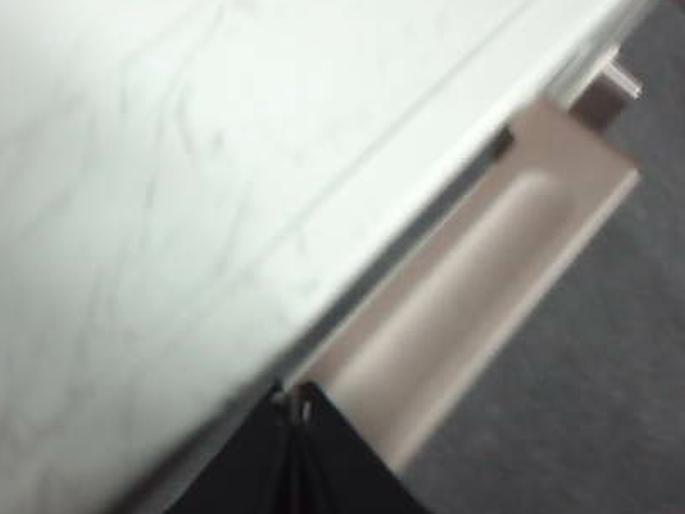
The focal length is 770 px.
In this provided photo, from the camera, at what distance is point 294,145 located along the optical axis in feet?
0.441

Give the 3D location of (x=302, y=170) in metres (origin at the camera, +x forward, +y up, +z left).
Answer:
(0.133, 0.015, 0.007)

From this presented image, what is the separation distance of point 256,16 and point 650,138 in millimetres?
318

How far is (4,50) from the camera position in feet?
0.429

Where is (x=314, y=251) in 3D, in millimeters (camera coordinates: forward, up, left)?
(128, 1, 5)

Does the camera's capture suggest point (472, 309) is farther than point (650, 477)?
No

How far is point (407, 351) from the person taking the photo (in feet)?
0.453

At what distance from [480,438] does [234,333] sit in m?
0.235

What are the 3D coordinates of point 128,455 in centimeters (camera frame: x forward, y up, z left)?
(11.2, -2.9, 3.1)

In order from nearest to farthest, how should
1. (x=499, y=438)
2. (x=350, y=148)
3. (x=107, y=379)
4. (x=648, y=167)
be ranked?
(x=107, y=379)
(x=350, y=148)
(x=499, y=438)
(x=648, y=167)

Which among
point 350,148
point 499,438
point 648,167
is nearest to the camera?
point 350,148

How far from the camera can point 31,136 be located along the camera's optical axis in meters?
0.126

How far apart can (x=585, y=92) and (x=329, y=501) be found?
257 millimetres

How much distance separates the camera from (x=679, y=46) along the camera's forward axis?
1.426ft

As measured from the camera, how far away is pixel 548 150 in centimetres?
15.9

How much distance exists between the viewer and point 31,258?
0.390ft

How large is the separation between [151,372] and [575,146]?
9.7 cm

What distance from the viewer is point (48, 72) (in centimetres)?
13.1

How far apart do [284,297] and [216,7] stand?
0.058 m

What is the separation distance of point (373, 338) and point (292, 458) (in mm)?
37

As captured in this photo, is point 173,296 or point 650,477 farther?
point 650,477

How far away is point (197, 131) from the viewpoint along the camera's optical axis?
13.2 centimetres
